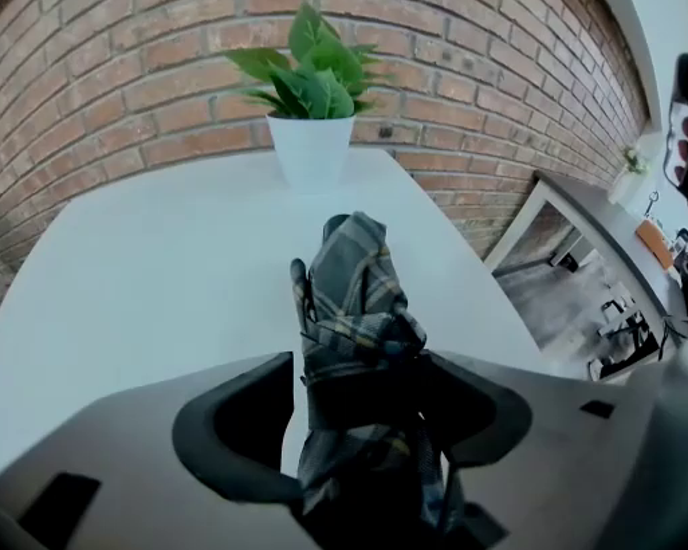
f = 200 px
the white pot seen at [313, 148] depth estimate ... 21 cm
the surface at [449, 82] depth estimate ... 29 cm
the surface at [538, 247] depth estimate ... 94 cm
the surface at [526, 306] depth estimate ... 99 cm
the surface at [463, 362] depth estimate ... 7 cm
the surface at [221, 266] depth estimate ... 20 cm
depth reading for the surface at [506, 264] ... 99 cm
the surface at [365, 152] camera depth ... 38 cm
